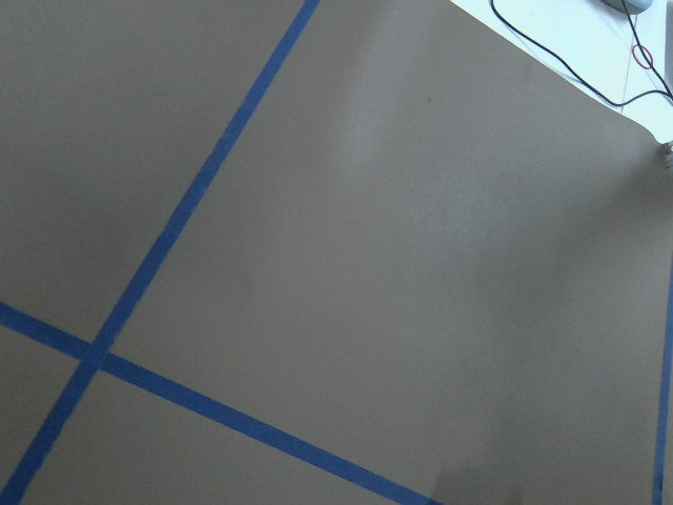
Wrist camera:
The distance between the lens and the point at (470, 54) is 43.5 centimetres.
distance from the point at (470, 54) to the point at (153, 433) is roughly 39.1 centimetres
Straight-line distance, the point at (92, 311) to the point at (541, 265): 32.3 centimetres.
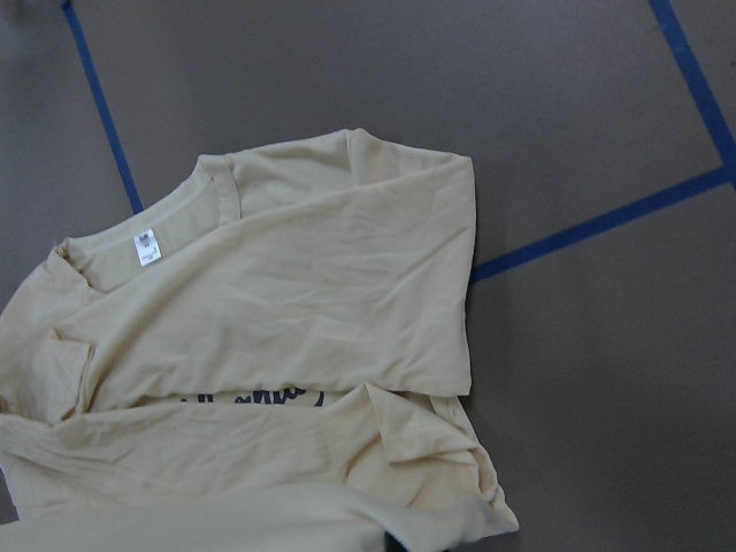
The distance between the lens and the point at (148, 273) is 42.9 centimetres.
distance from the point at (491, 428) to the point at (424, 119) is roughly 21.3 centimetres
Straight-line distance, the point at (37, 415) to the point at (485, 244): 41.8 centimetres.
